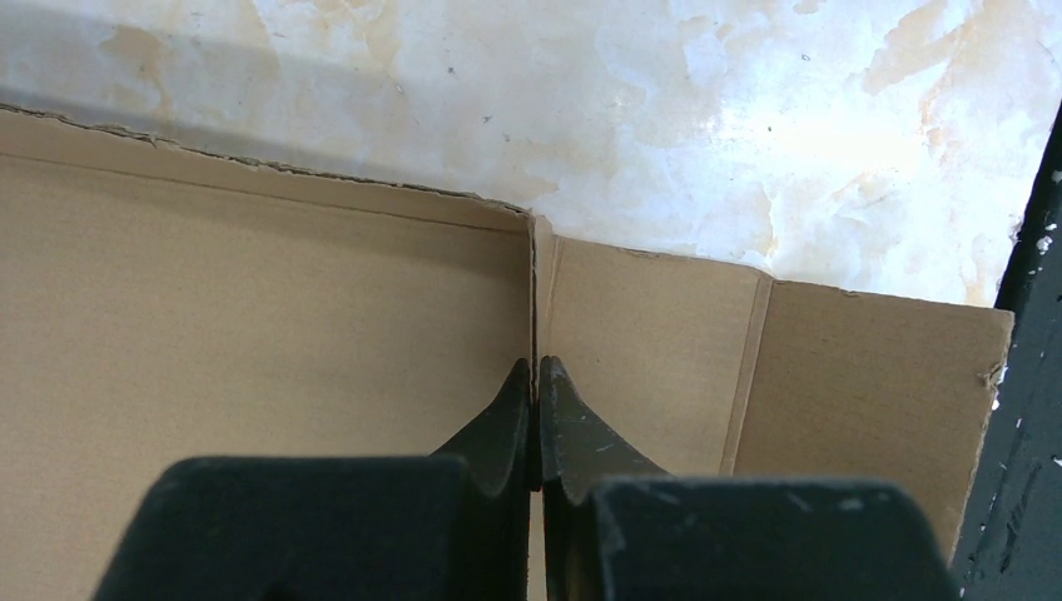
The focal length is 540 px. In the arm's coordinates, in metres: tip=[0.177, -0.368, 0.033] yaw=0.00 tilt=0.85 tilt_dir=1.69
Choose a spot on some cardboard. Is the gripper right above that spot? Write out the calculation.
Cardboard: pixel (259, 309)
Spot straight below the gripper: (547, 362)
Error right in the image ≈ -0.092 m
Error up in the image ≈ 0.015 m
Image right, in the arm's axes = (cos(yaw), sin(yaw)) = (cos(0.00), sin(0.00)) = (1.000, 0.000)
Image up, in the arm's axes = (-sin(yaw), cos(yaw)) = (0.000, 1.000)
Move = error right * image right + error up * image up = -0.092 * (1.000, 0.000) + 0.015 * (0.000, 1.000) = (-0.092, 0.015) m
Target = tip + move = (0.177, -0.368) + (-0.092, 0.015) = (0.085, -0.353) m
Distance to move = sqrt((-0.092)^2 + 0.015^2) = 0.093 m
Lined up (within 0.02 m)? 0.093 >= 0.02, so no
